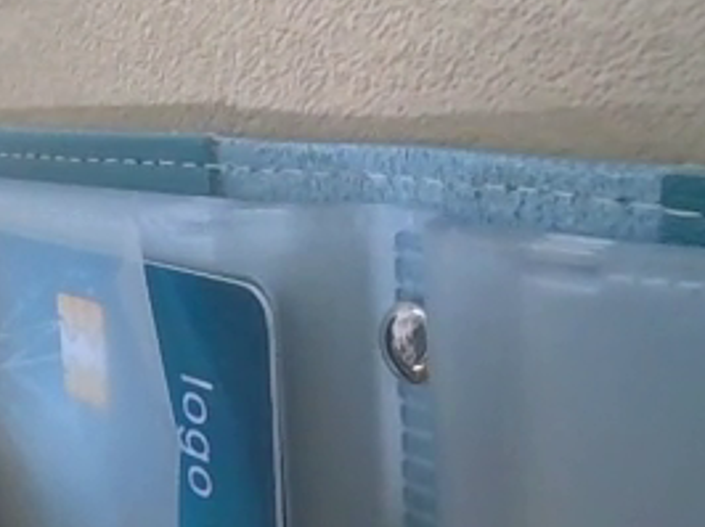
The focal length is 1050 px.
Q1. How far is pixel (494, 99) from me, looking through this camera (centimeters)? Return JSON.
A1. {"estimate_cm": 7.8}

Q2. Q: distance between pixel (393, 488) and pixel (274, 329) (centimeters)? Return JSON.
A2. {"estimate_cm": 1.7}

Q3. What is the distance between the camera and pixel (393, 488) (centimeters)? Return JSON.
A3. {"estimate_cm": 8.7}

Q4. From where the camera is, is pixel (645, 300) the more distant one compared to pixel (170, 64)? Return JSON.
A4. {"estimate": false}

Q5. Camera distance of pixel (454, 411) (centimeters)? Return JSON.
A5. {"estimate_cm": 8.1}

